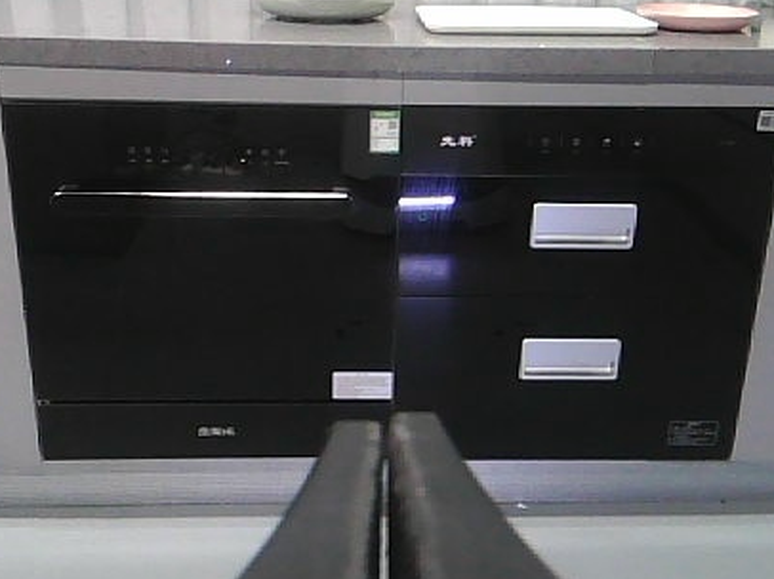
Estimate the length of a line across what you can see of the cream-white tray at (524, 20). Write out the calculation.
Physical span ≈ 39.0 cm
Edge pixels: (420, 20), (654, 20)
Span in pixels = 654 − 420 = 234 px
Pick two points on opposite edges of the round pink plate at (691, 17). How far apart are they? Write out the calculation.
Physical span ≈ 17.9 cm
Edge pixels: (643, 15), (757, 20)
Span in pixels = √((757 − 643)² + (20 − 15)²) = 114 px
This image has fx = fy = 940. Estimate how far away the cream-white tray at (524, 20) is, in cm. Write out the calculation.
Distance from the camera = focal length × physical span ÷ span in pixels = 940 × 39.0 ÷ 234 = 156.7 cm
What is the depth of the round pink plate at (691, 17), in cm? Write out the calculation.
Distance from the camera = focal length × physical span ÷ span in pixels = 940 × 17.9 ÷ 114 = 147.6 cm
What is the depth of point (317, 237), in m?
1.476
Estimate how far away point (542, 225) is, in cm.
148.8
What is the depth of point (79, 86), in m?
1.381
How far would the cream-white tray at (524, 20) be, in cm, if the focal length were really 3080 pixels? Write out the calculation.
Distance from the camera = focal length × physical span ÷ span in pixels = 3080 × 39.0 ÷ 234 = 513.3 cm
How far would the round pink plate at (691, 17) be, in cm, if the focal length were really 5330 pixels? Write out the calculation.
Distance from the camera = focal length × physical span ÷ span in pixels = 5330 × 17.9 ÷ 114 = 836.9 cm
